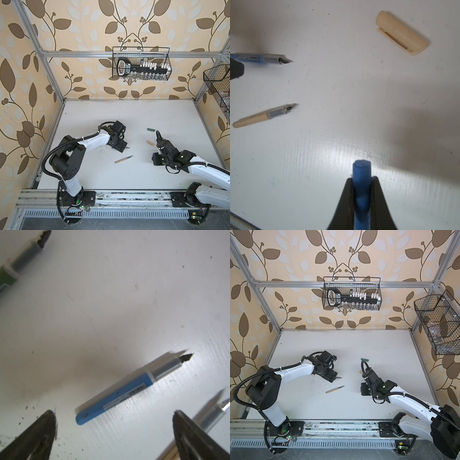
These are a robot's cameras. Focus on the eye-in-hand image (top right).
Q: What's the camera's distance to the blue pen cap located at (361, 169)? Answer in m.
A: Depth: 0.080 m.
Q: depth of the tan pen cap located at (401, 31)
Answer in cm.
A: The depth is 12.8 cm.
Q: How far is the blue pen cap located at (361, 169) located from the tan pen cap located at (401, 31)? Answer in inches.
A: They're about 4.9 in apart.
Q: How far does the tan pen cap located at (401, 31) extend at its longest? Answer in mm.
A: I'd put the tan pen cap located at (401, 31) at 58 mm.
